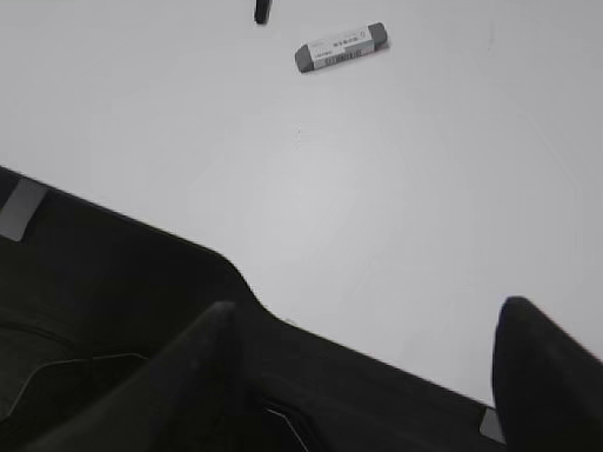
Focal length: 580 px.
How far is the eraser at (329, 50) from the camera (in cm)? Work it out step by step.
Actual span ≈ 6.3 cm
Opposite edges: (297, 61), (385, 33)
Apparent span = √((385 - 297)² + (61 - 33)²) = 92 px
Depth = focal length × actual span / apparent span = 580 × 6.3 / 92 = 39.7 cm
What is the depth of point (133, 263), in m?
1.09
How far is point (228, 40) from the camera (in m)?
0.41
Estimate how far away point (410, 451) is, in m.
1.01
